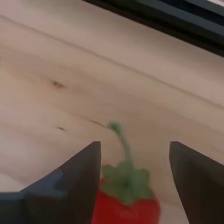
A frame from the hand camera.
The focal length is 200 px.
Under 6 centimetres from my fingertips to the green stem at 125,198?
Yes
